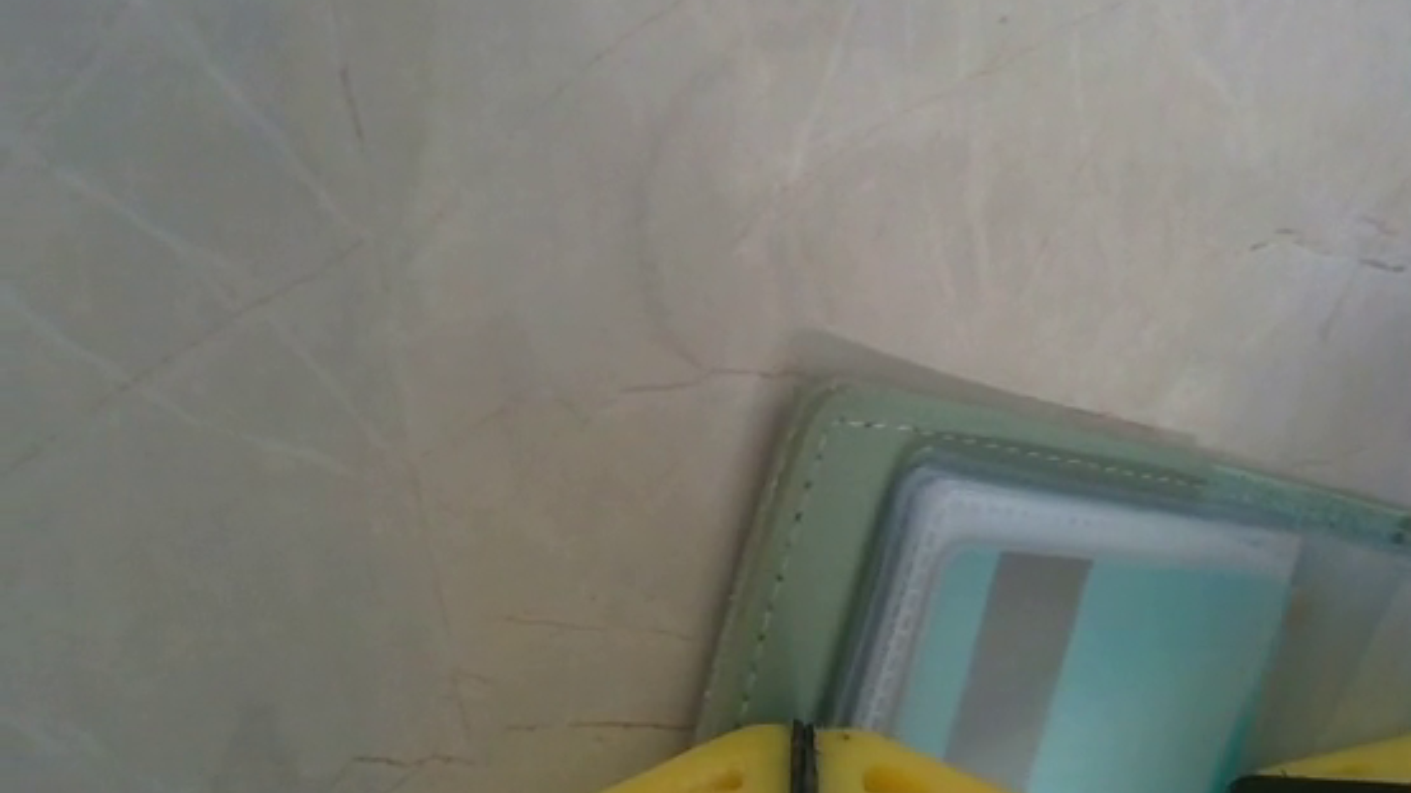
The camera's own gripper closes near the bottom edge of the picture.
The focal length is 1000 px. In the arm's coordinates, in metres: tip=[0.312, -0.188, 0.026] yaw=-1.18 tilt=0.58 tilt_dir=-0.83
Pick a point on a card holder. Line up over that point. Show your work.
Card holder: pixel (809, 562)
Where the gripper would land: (764, 744)
Error right in the picture ≈ 0.003 m
Error up in the picture ≈ 0.020 m
Picture right, in the arm's axes = (cos(yaw), sin(yaw)) = (cos(-1.18), sin(-1.18)) = (0.381, -0.925)
Picture up, in the arm's axes = (-sin(yaw), cos(yaw)) = (0.925, 0.381)
Move = error right × picture right + error up × picture up = 0.003 × (0.381, -0.925) + 0.020 × (0.925, 0.381) = (0.020, 0.005) m
New position = tip + move = (0.312, -0.188) + (0.020, 0.005) = (0.332, -0.183) m
Distance to move = √(0.020² + 0.005²) = 0.021 m
Lined up before the move (within 0.02 m)? 0.021 ≥ 0.02, so no
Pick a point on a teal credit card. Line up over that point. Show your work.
Teal credit card: pixel (1145, 664)
Where the gripper would land: (764, 744)
Error right in the picture ≈ 0.044 m
Error up in the picture ≈ 0.000 m
Picture right, in the arm's axes = (cos(yaw), sin(yaw)) = (cos(-1.18), sin(-1.18)) = (0.381, -0.925)
Picture up, in the arm's axes = (-sin(yaw), cos(yaw)) = (0.925, 0.381)
Move = error right × picture right + error up × picture up = 0.044 × (0.381, -0.925) + 0.000 × (0.925, 0.381) = (0.017, -0.041) m
New position = tip + move = (0.312, -0.188) + (0.017, -0.041) = (0.329, -0.229) m
Distance to move = √(0.017² + (-0.041)²) = 0.044 m
Lined up before the move (within 0.02 m)? 0.044 ≥ 0.02, so no
